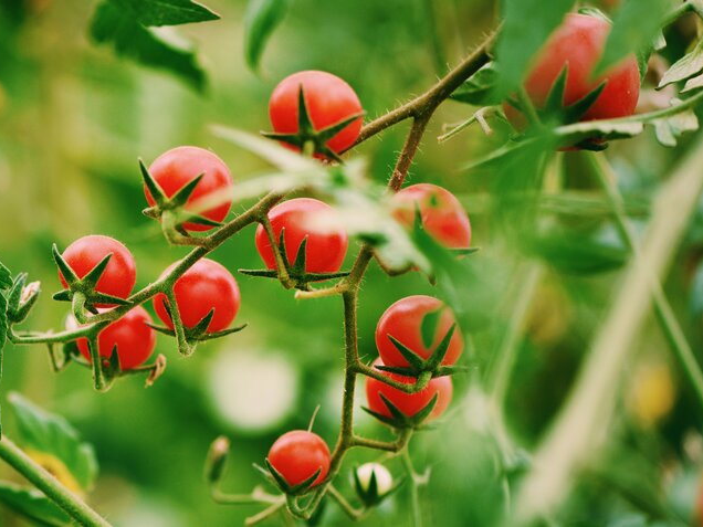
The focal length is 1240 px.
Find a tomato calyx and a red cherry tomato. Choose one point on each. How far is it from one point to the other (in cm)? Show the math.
Tomato calyx: at (292, 270), depth ≈ 29.0 cm
Red cherry tomato: at (579, 70), depth ≈ 27.4 cm
Offset in the image plane ≈ 7.7 cm
Depth offset = 29.0 - 27.4 = 1.6 cm
Straight-line distance = √(offset in the image plane² + depth offset²) = √(7.7² + 1.6²) = 7.9 cm
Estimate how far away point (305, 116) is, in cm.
27.7
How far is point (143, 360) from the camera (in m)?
0.32
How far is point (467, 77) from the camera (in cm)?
28.1
